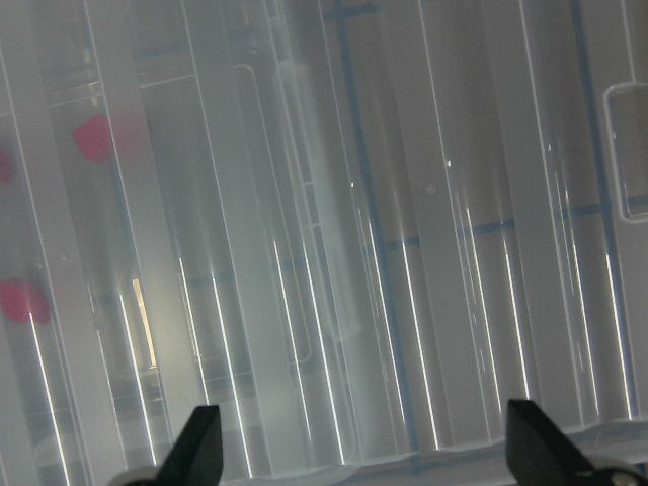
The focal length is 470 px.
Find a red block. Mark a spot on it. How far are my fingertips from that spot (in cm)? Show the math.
Where the fingertips would meet: at (360, 412), depth ≈ 16.0 cm
Red block: at (23, 299), depth ≈ 48.4 cm
Ahead = object depth - fingertip depth = 48.4 - 16.0 = 32.4 cm
Right of the fingertips ≈ -32.3 cm
Down from the fingertips ≈ 0.0 cm
Straight-line distance = √(ahead² + right² + down²) = √(32.4² + (-32.3)² + 0.0²) = 45.7 cm
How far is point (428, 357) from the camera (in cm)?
49.5
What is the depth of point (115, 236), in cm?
48.0
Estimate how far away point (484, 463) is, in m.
0.503
